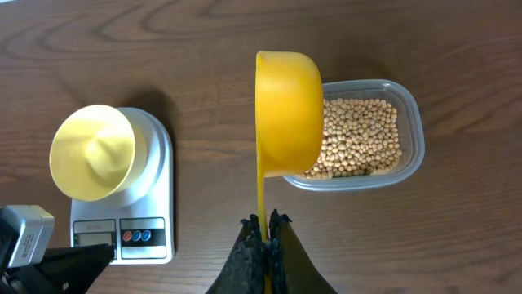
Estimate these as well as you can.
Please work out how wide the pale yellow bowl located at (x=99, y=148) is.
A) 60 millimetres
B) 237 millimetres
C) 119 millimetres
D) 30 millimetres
C
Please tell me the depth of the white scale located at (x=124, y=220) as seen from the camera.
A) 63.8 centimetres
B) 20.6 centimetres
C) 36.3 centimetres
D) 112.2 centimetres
C
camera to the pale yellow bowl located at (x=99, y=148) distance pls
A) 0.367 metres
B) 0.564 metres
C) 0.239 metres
A
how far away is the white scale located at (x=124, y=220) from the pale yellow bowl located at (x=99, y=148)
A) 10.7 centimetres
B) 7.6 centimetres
A
